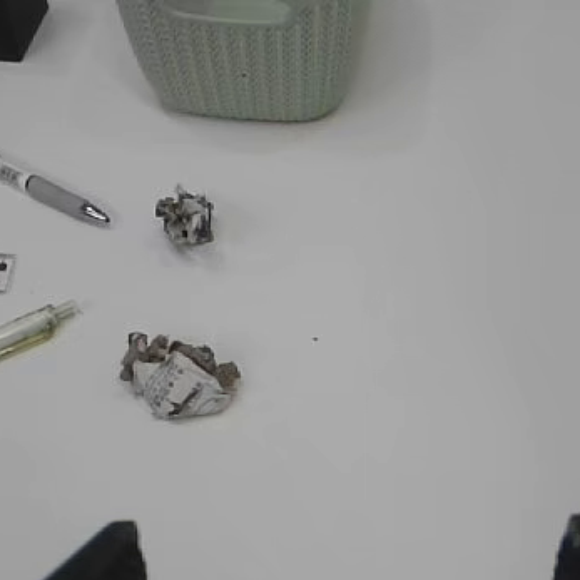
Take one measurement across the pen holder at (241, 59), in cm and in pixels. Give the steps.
Actual span ~ 12.7 cm
Edges: (139, 61), (351, 61)
Span in the image = 351 - 139 = 212 px
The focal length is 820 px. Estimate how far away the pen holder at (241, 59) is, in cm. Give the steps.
Depth = focal length * actual span / span in the image = 820 * 12.7 / 212 = 49.1 cm
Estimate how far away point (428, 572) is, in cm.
35.2
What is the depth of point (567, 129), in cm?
53.2
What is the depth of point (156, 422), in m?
0.39
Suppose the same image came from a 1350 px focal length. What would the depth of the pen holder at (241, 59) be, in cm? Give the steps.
Depth = focal length * actual span / span in the image = 1350 * 12.7 / 212 = 80.9 cm
